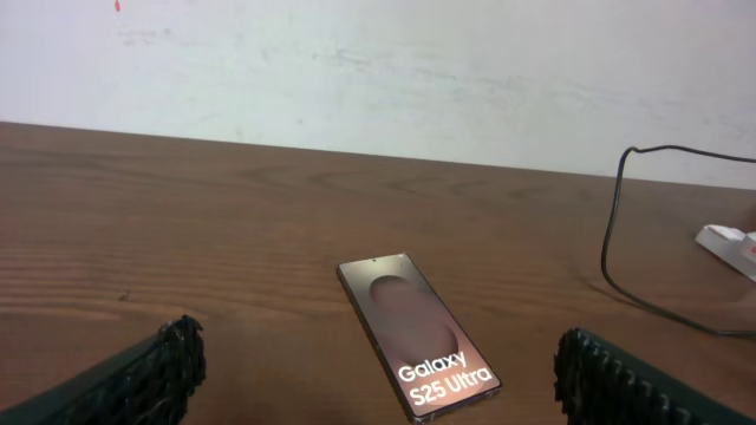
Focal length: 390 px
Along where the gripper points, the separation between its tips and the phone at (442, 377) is 5.0 in.
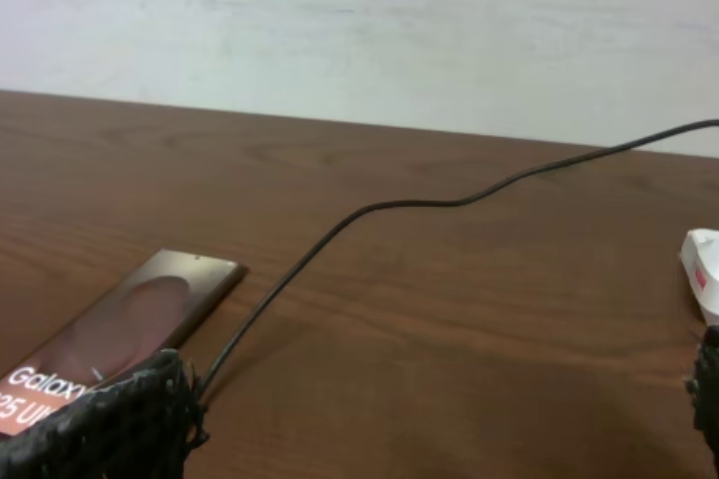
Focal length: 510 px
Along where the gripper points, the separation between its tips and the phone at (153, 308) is 7.8 in.
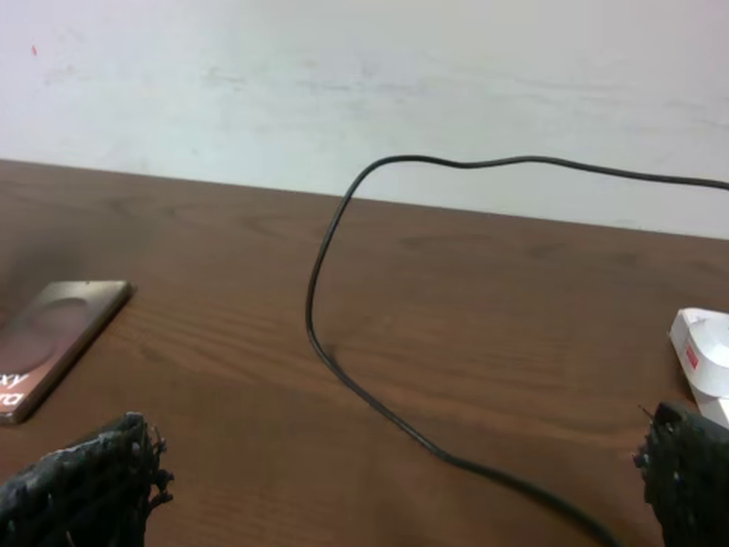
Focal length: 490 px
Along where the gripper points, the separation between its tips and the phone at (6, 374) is 8.0 in.
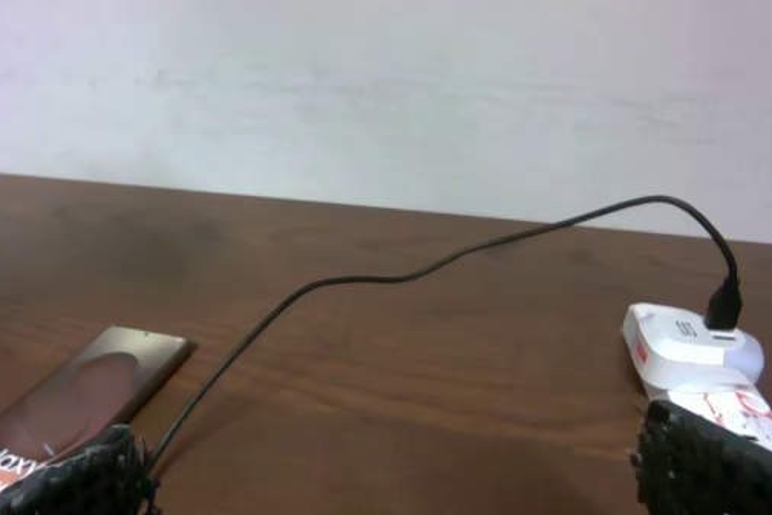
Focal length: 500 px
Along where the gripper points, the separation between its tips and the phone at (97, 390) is 7.6 in.
